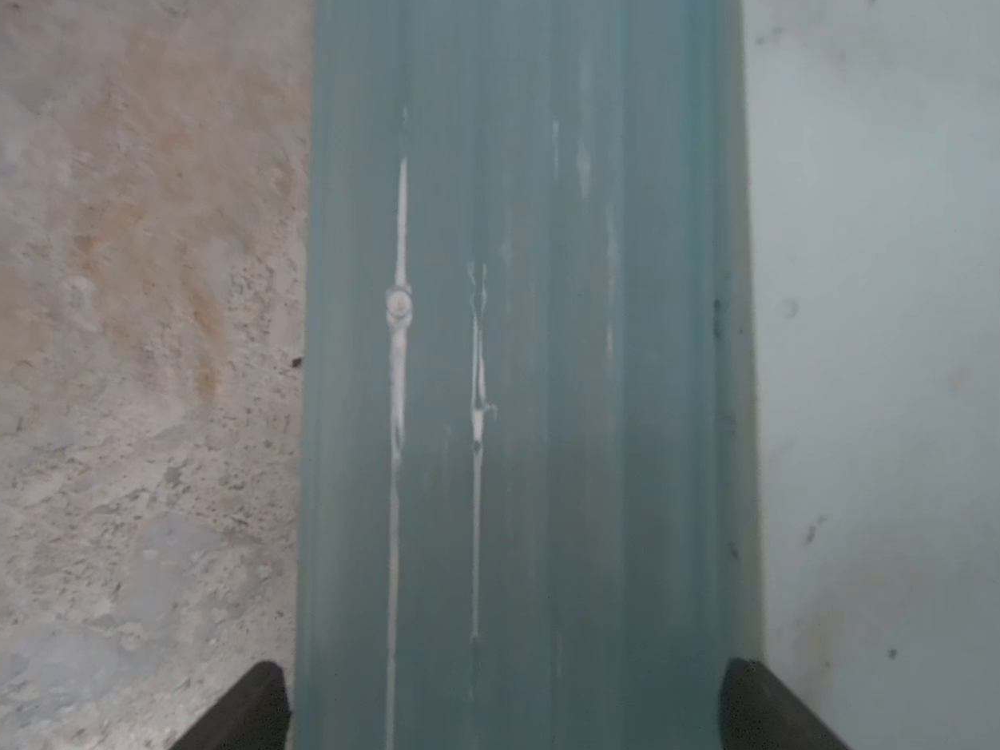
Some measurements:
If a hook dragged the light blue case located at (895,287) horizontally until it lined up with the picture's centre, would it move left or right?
left
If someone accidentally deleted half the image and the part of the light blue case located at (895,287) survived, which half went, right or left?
left
